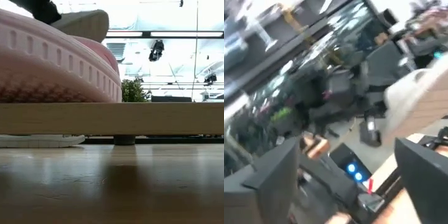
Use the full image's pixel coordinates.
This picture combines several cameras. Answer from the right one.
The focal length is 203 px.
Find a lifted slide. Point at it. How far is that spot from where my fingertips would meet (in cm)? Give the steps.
Where the fingertips would meet: at (352, 145), depth ≈ 10.9 cm
Lifted slide: at (440, 87), depth ≈ 28.0 cm
Ahead = object depth - fingertip depth = 28.0 - 10.9 = 17.1 cm
Right of the fingertips ≈ 13.9 cm
Down from the fingertips ≈ -5.1 cm
Total distance = sqrt(ahead^2 + right^2 + down^2) = sqrt(17.1^2 + 13.9^2 + (-5.1)^2) = 22.6 cm
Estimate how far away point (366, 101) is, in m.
0.361
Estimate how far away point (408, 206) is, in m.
0.593
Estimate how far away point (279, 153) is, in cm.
8.2
